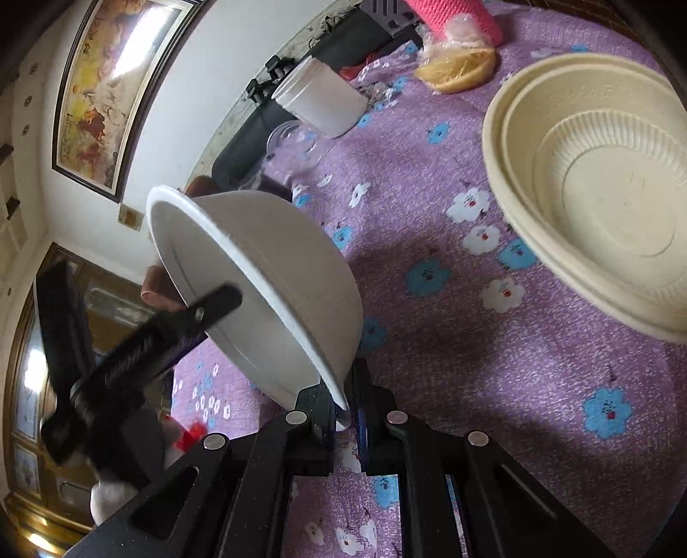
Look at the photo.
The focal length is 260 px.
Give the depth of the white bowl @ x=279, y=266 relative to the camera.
7.2 cm
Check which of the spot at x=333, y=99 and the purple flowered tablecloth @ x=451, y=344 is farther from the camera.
the spot at x=333, y=99
